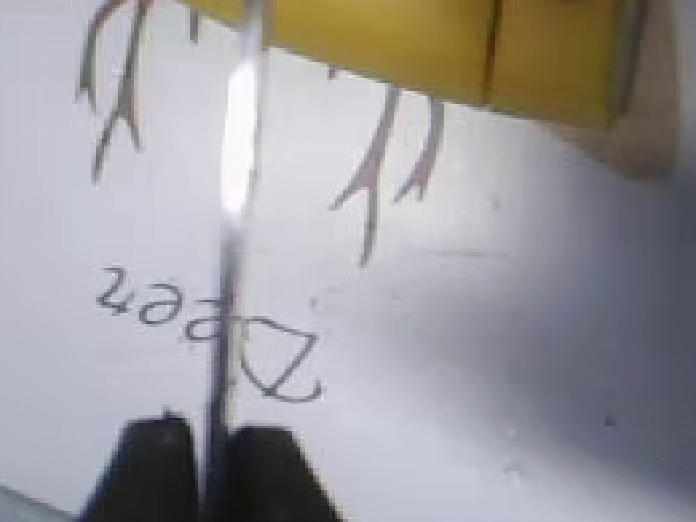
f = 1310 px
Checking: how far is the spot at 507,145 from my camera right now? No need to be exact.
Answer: 0.23 meters.
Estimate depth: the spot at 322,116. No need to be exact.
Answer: 0.23 meters.
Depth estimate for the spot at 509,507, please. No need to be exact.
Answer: 0.24 meters.
